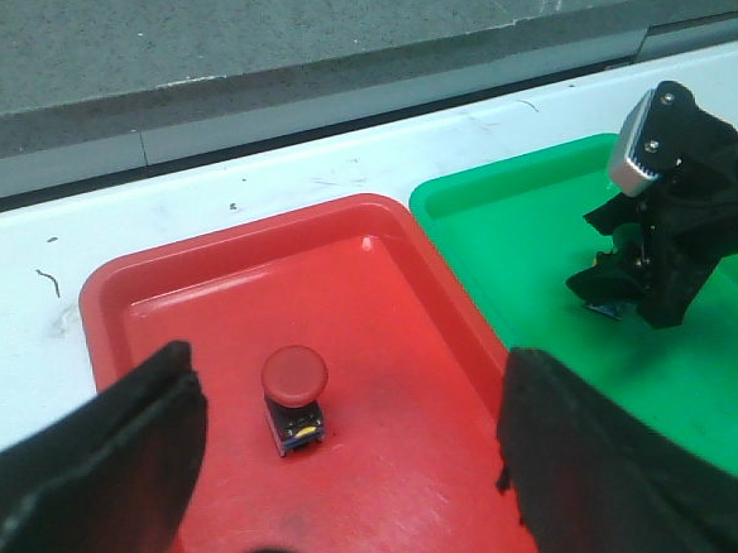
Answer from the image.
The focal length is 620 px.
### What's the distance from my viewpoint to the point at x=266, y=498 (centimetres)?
38.7 centimeters.

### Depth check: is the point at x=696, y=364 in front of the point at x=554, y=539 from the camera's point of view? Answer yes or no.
No.

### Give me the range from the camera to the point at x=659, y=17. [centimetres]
68.0 centimeters.

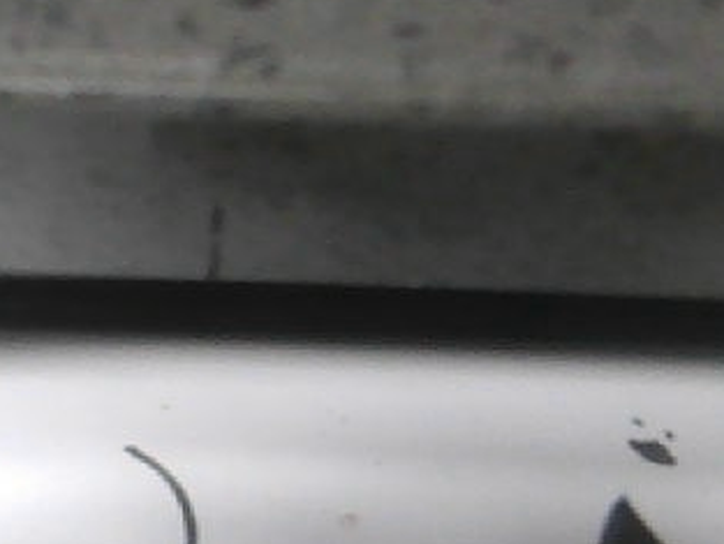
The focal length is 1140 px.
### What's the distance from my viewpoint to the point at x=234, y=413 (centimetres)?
17.6 centimeters.

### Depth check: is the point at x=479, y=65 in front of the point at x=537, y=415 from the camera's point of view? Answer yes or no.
Yes.

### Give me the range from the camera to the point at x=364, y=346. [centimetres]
18.1 centimeters.

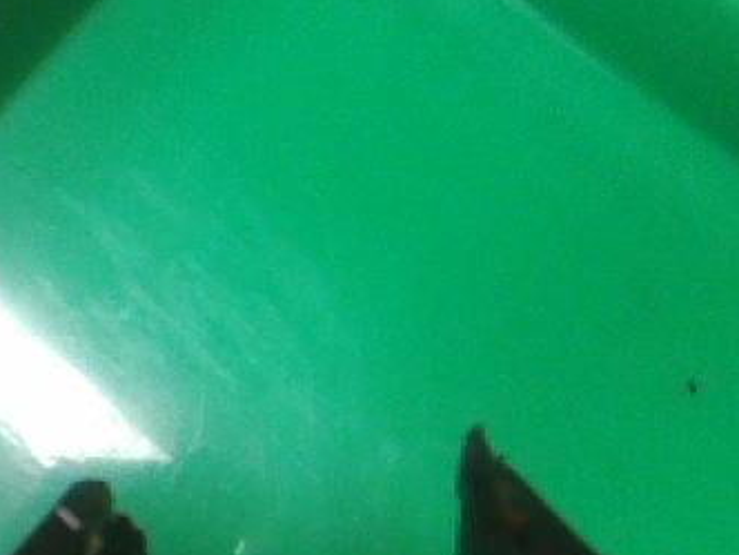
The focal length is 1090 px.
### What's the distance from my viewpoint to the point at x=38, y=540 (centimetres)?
9.6 centimeters.

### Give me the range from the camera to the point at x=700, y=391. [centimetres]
23.4 centimeters.

